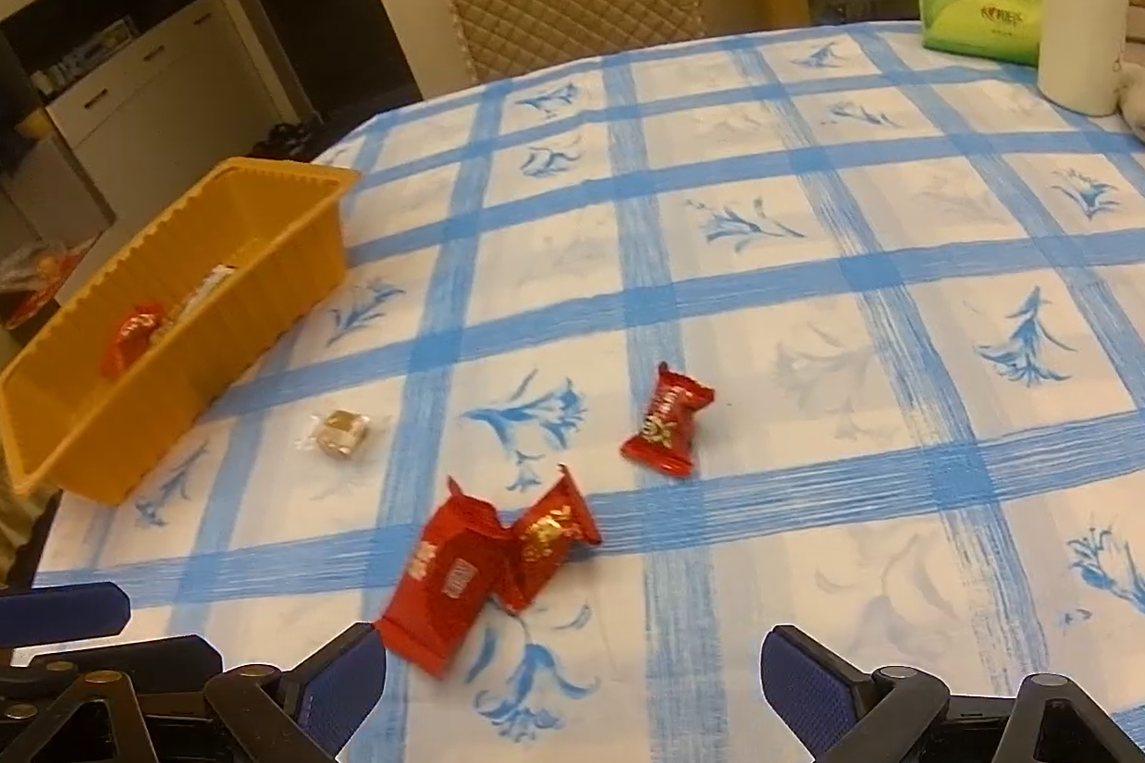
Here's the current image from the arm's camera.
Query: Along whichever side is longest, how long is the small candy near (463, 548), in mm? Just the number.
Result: 63
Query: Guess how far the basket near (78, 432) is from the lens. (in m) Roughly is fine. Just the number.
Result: 0.30
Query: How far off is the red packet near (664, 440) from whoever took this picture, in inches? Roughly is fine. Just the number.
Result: 10
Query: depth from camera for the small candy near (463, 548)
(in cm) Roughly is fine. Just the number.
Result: 24
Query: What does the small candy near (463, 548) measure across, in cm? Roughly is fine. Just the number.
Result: 3
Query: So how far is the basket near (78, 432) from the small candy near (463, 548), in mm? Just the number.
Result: 236
